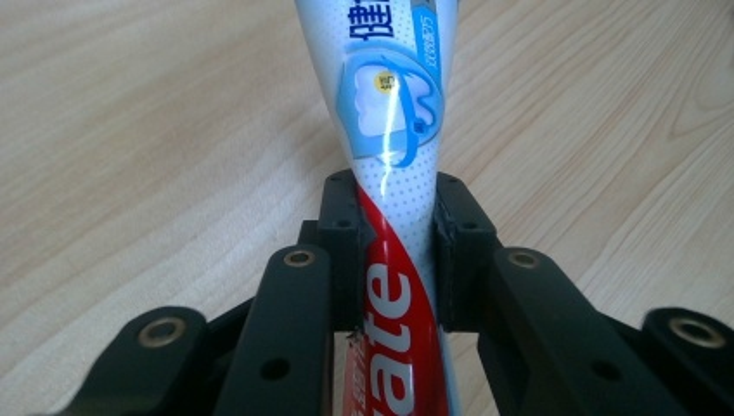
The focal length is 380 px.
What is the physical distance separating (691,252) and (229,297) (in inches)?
8.61

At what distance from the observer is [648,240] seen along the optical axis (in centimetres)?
18.2

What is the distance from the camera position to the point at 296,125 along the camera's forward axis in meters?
0.17

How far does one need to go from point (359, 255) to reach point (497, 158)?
12.2cm

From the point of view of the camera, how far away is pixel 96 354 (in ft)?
0.45

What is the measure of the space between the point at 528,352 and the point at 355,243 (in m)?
0.04

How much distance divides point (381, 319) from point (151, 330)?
0.149 ft

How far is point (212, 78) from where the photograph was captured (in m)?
0.17

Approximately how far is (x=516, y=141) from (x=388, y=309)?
0.13 m

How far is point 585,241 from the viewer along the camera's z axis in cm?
17.6

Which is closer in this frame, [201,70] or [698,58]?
[201,70]

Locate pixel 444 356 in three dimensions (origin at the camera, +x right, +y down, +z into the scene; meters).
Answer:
(0.018, 0.035, 0.087)

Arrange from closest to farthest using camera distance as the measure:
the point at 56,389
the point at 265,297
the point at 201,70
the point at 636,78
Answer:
the point at 265,297
the point at 56,389
the point at 201,70
the point at 636,78

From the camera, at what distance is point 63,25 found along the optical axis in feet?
0.54

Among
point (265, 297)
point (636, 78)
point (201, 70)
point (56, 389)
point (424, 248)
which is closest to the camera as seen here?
point (265, 297)

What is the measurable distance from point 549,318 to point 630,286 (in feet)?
0.49

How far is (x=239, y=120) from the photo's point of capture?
16.5cm

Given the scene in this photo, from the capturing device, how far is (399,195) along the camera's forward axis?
0.290ft

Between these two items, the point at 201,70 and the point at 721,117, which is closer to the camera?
the point at 201,70

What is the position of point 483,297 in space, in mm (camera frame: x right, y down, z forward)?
(26, 20, 82)

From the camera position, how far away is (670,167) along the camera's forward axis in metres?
0.19

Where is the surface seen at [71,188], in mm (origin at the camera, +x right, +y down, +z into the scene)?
(-117, -8, 148)

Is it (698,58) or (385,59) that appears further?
(698,58)
